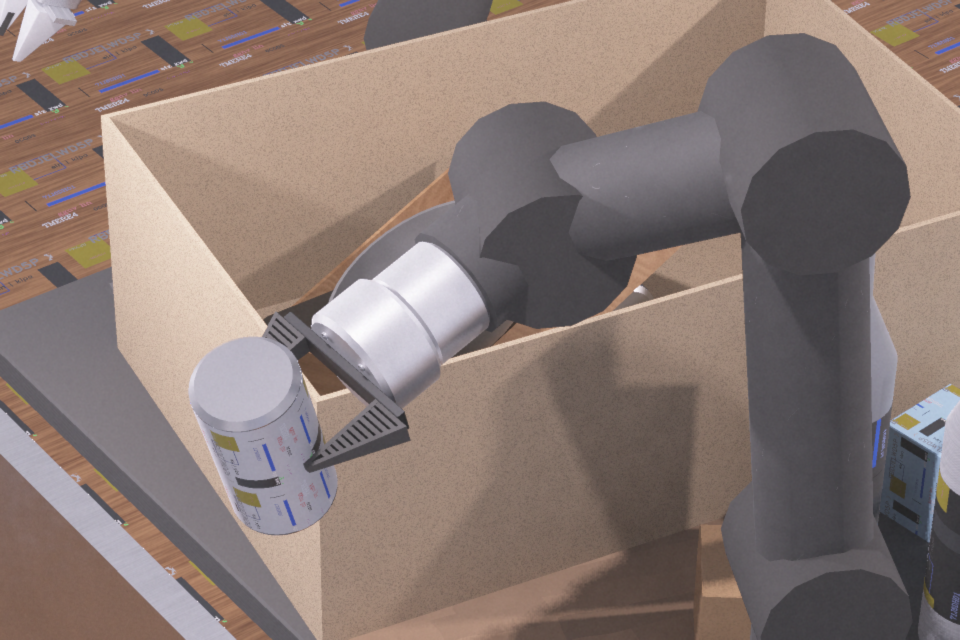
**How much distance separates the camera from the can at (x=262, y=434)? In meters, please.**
1.68 m

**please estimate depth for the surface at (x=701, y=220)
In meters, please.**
1.71 m

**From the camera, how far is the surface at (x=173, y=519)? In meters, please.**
2.22 m

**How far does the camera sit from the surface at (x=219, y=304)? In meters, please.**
2.11 m

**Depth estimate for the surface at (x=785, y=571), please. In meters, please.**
1.83 m

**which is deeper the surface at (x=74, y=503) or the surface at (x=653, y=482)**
the surface at (x=653, y=482)

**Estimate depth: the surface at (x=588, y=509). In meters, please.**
2.15 m

